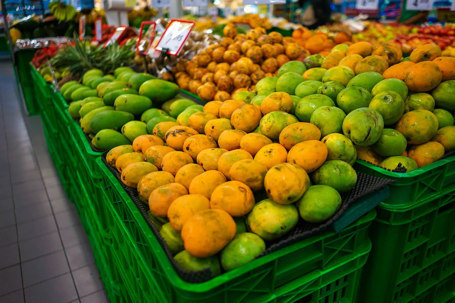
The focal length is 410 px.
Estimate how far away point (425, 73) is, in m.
1.045
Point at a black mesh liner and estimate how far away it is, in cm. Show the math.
Location: (276, 244)
Endpoints: (156, 233), (395, 181)
Apparent size = √((395 - 156)² + (233 - 181)²) = 245 px
Physical size ≈ 51.8 cm
Depth = focal length · physical size / apparent size = 410 · 51.8 / 245 = 86.7 cm
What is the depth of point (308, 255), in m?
0.849
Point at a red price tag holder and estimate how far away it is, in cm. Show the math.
Location: (175, 36)
Endpoints: (160, 51), (188, 20)
Apparent size = √((188 - 160)² + (51 - 20)²) = 42 px
Physical size ≈ 17.3 cm
Depth = focal length · physical size / apparent size = 410 · 17.3 / 42 = 168.9 cm
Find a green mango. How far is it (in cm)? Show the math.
Location: (198, 263)
Endpoints: (174, 258), (220, 268)
Apparent size = √((220 - 174)² + (268 - 258)²) = 47 px
Physical size ≈ 9.6 cm
Depth = focal length · physical size / apparent size = 410 · 9.6 / 47 = 83.7 cm
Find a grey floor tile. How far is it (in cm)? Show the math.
Location: (44, 268)
Endpoints: (22, 277), (66, 259)
Apparent size = √((66 - 22)² + (277 - 259)²) = 48 px
Physical size ≈ 17.3 cm
Depth = focal length · physical size / apparent size = 410 · 17.3 / 48 = 147.8 cm
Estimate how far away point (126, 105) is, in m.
1.317
